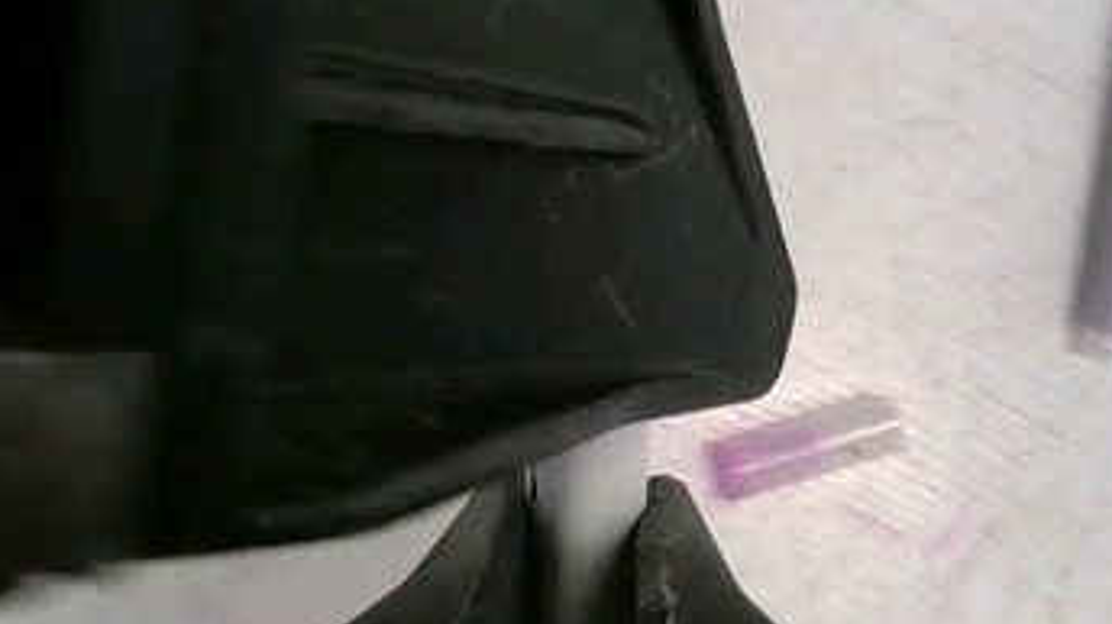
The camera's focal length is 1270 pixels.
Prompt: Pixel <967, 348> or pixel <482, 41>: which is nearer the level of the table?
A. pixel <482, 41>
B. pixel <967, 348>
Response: B

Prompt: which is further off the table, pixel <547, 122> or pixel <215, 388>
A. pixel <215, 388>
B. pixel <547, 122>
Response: A

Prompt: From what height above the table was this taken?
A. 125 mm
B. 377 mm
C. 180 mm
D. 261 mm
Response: D

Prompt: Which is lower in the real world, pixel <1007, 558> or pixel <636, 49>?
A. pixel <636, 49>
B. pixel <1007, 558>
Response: B

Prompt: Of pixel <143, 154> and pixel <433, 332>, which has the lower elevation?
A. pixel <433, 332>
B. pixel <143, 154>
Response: A

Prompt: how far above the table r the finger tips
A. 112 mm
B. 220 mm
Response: A

